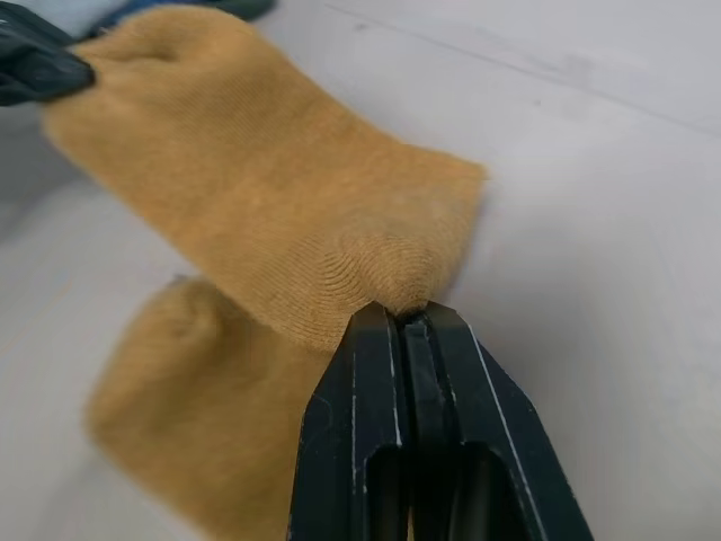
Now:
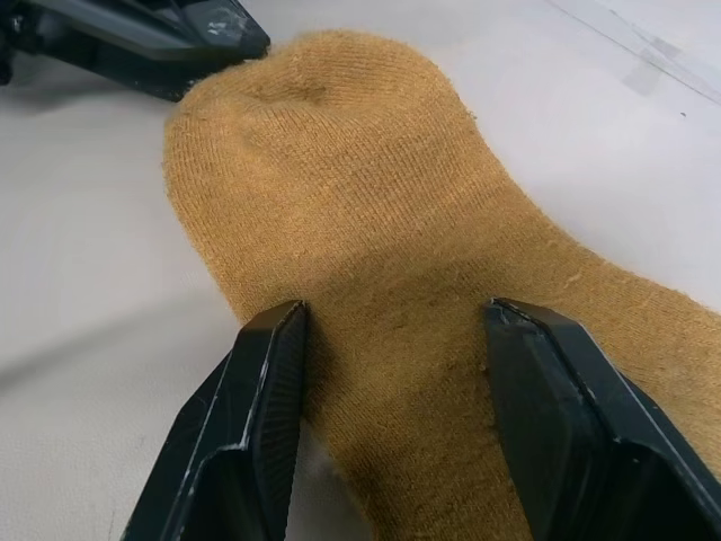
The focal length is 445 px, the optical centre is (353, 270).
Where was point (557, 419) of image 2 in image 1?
on the gripper
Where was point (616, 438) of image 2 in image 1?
on the gripper
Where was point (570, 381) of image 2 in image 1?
on the gripper
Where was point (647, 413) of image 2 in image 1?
on the gripper
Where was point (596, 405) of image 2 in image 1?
on the gripper
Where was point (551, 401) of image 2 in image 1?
on the gripper
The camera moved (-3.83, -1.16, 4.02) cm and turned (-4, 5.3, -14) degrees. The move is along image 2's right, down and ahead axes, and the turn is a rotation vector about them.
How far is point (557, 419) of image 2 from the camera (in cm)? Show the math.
Same point in image 1: it moves with the camera, so can't triangulate
Depth by eye ~ 6.2 cm
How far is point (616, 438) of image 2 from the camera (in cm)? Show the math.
Same point in image 1: it moves with the camera, so can't triangulate
Depth by eye ~ 5.7 cm
